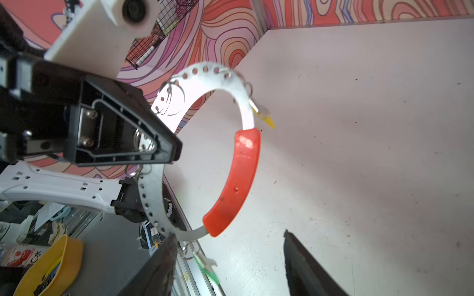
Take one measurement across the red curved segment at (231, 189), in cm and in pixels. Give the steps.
Actual size ≈ 8.1 cm
Opposite edges: (213, 236), (255, 128)
Apparent size = √((255 - 213)² + (236 - 128)²) = 116 px
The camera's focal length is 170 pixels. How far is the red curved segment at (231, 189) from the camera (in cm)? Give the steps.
Depth = focal length × actual size / apparent size = 170 × 8.1 / 116 = 11.9 cm
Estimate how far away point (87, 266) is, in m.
0.540
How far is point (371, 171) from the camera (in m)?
0.291
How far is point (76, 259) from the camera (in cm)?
54.8
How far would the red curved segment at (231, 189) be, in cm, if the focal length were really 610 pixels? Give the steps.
Depth = focal length × actual size / apparent size = 610 × 8.1 / 116 = 42.6 cm
